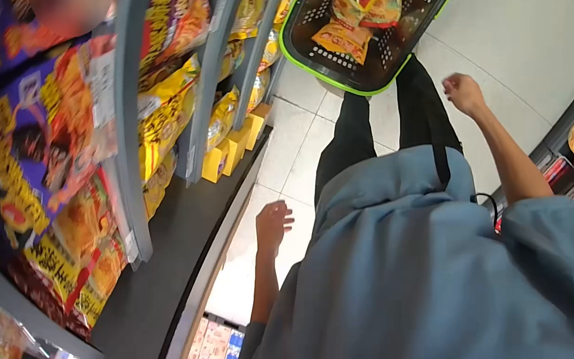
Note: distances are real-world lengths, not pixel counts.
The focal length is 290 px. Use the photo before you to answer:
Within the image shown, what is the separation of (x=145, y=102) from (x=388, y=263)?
422 millimetres

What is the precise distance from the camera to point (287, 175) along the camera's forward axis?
5.666ft

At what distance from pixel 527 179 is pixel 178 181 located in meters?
1.029

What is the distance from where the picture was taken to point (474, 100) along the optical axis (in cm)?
43.7

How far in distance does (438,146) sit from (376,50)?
0.658 m

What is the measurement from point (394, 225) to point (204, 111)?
21.06 inches

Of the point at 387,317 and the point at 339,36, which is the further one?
the point at 339,36

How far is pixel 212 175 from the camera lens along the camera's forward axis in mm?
1075

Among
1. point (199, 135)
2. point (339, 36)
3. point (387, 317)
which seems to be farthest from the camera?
point (339, 36)

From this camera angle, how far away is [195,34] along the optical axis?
1.549 feet

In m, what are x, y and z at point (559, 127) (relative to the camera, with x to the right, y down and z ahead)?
(1.398, -0.276, 0.961)

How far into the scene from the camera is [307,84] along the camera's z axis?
4.300 ft

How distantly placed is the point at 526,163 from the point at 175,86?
0.620 metres

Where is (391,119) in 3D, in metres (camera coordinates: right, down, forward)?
(0.490, -0.285, 1.267)

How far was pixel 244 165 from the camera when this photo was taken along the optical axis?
1258 millimetres

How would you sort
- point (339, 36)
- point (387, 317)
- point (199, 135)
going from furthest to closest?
point (339, 36)
point (199, 135)
point (387, 317)

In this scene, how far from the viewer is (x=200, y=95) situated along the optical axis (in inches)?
24.85

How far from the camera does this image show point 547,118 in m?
0.993

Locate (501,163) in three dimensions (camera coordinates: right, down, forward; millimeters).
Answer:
(354, -26, 378)

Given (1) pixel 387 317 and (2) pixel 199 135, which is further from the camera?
(2) pixel 199 135

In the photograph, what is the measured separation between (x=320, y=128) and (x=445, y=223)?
1.205 metres

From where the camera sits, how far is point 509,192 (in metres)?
0.353
